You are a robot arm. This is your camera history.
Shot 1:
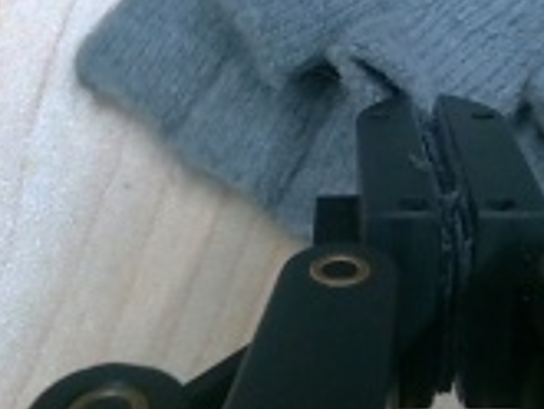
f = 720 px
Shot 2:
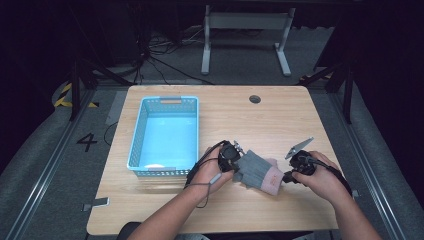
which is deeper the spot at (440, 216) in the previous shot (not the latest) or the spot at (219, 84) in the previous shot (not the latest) The spot at (219, 84) in the previous shot (not the latest)
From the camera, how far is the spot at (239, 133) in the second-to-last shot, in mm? ~119 mm
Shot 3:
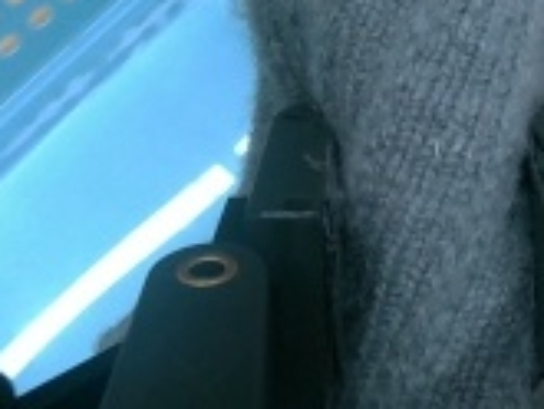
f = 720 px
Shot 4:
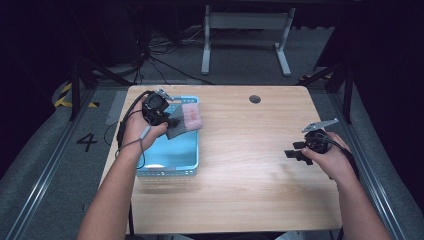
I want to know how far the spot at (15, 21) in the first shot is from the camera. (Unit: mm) ~141 mm
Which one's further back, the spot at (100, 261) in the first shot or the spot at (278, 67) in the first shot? The spot at (100, 261) in the first shot
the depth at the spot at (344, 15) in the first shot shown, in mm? ~113 mm
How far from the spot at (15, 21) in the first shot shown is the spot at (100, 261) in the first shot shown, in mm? ~48 mm
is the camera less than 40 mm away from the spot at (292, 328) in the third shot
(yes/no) No
